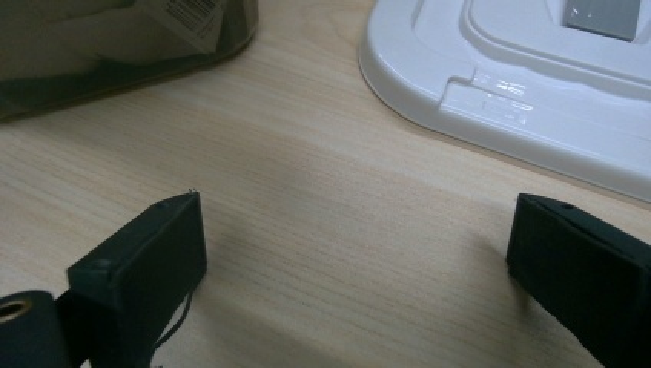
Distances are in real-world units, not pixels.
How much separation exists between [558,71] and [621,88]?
2.1 centimetres

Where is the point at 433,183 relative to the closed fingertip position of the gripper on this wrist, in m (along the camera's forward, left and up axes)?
(0.000, -0.028, 0.007)

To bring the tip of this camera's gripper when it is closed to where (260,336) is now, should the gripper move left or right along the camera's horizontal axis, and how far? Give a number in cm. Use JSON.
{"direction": "left", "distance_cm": 2.7}

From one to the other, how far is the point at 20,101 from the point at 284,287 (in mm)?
120

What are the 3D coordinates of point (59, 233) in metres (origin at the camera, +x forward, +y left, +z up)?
(0.106, 0.085, -0.016)

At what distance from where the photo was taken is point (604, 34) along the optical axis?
0.419 ft

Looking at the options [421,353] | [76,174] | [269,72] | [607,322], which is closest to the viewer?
[607,322]

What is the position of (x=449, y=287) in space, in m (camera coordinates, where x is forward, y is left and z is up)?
(0.097, -0.036, -0.030)

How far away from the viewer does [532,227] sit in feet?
0.253

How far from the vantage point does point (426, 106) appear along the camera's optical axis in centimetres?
11.7

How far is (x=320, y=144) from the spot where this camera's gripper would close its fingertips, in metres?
0.024

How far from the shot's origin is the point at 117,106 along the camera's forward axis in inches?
5.10

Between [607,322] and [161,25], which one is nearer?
[607,322]

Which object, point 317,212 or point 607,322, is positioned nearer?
point 607,322

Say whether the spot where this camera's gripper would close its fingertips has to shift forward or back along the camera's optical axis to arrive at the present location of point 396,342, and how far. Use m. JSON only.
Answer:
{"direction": "back", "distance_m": 0.022}

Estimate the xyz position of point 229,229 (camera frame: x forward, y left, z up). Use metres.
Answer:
(0.106, 0.030, -0.014)

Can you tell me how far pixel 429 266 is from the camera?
10.0 cm

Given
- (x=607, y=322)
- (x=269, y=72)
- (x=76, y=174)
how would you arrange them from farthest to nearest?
(x=269, y=72) > (x=76, y=174) > (x=607, y=322)

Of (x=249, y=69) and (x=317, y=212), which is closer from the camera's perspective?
(x=317, y=212)

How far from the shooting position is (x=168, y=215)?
69 millimetres

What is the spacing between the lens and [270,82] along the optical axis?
134 mm

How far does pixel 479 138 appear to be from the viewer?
117 mm

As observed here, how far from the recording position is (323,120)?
0.411 ft

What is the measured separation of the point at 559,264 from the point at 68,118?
164 mm

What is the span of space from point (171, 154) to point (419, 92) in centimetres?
9.1

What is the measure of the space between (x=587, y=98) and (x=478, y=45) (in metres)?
0.043

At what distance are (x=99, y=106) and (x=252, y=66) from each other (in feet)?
0.203
